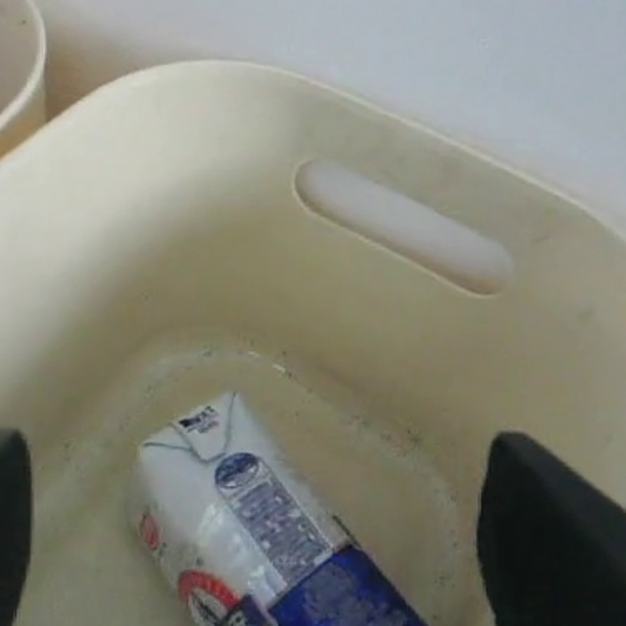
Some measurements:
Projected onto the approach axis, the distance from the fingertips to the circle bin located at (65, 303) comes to 14.2 centimetres.
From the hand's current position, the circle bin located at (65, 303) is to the left.
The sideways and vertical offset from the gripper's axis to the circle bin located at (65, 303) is 6.4 centimetres left and 3.0 centimetres down.
